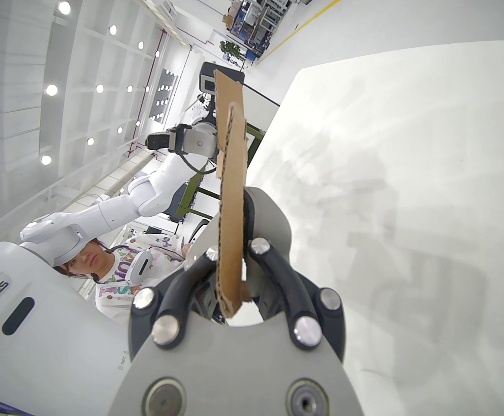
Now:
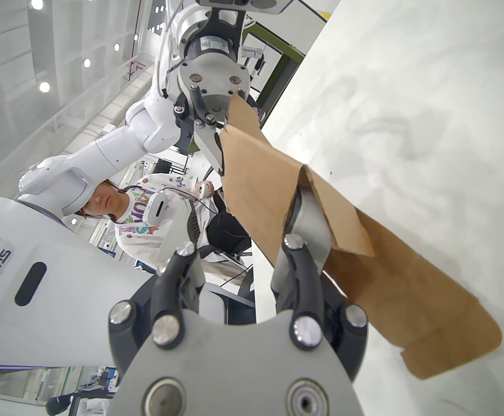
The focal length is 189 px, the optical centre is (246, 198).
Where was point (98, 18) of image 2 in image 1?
[106, 107]
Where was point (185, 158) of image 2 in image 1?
[175, 226]
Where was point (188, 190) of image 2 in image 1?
[174, 250]
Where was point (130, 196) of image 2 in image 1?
[116, 256]
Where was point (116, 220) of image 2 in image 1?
[98, 280]
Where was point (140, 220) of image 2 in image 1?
[122, 279]
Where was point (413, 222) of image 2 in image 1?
[325, 236]
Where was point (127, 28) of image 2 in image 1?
[131, 115]
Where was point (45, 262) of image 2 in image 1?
[34, 299]
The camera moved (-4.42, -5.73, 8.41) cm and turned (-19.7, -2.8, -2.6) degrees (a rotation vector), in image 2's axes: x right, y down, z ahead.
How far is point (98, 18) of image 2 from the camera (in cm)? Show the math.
Same point in image 1: (106, 107)
Lens distortion: too large to triangulate
Depth ≈ 415.7 cm
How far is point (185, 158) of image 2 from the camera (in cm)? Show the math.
Same point in image 1: (175, 226)
Lens distortion: small
Without the rotation = (175, 226) rotated by (19.7, 2.8, 2.6) degrees = (185, 157)
Parallax in y = 157 - 158 = -1 px, too small to triangulate
Depth ≈ 502.4 cm
